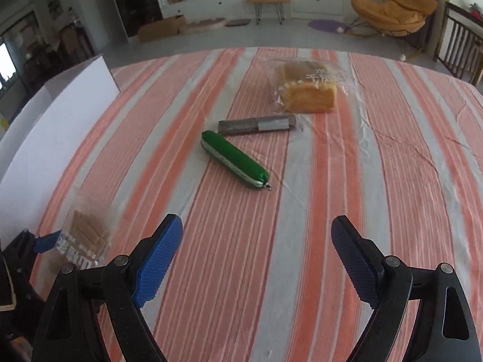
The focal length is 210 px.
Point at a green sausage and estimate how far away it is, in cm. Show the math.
Position in the image: (217, 146)
Edges: (230, 170), (243, 152)
Size in pixels = √((243 - 230)² + (170 - 152)²) = 22 px
Actual size ≈ 2.1 cm
Distance from the camera = focal length × actual size / size in pixels = 210 × 2.1 / 22 = 20.0 cm
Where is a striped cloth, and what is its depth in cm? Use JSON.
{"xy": [412, 156], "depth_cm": 20.2}
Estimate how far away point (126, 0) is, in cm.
205.0
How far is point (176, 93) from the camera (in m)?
0.329
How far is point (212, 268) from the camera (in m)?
0.157
